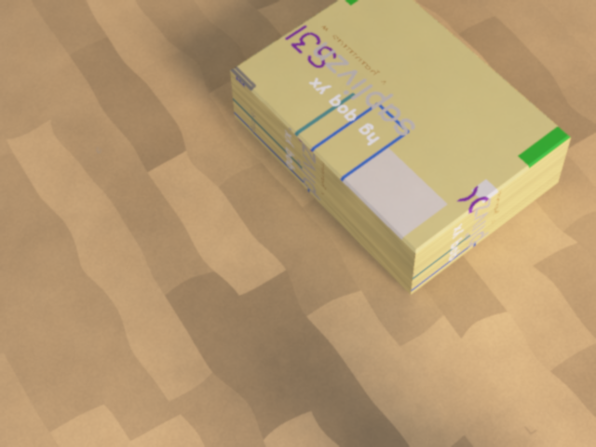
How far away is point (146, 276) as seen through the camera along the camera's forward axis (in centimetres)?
41.8

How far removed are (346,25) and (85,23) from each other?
101 millimetres

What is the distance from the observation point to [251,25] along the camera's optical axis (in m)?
0.470

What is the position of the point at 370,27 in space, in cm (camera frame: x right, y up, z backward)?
(2.4, 6.5, -43.3)

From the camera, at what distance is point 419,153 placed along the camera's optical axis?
1.336 feet

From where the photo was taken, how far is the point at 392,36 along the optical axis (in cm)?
43.1

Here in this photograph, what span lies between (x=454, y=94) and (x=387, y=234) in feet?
0.178

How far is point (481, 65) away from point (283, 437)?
136 mm

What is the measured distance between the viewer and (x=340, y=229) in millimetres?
425

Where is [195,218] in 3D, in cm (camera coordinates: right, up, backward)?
(-3.4, 0.2, -42.9)

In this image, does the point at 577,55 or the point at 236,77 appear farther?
the point at 577,55

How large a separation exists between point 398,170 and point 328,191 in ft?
0.085

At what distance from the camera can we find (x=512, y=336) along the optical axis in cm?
40.5

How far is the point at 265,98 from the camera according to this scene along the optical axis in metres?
0.419

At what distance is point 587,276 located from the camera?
1.362 ft

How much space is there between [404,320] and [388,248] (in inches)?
0.93

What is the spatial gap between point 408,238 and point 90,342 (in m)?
0.104

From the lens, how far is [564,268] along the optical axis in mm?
417

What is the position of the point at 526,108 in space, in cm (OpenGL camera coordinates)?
(7.3, 3.7, -41.5)

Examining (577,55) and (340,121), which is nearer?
(340,121)

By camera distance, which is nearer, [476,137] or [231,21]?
[476,137]
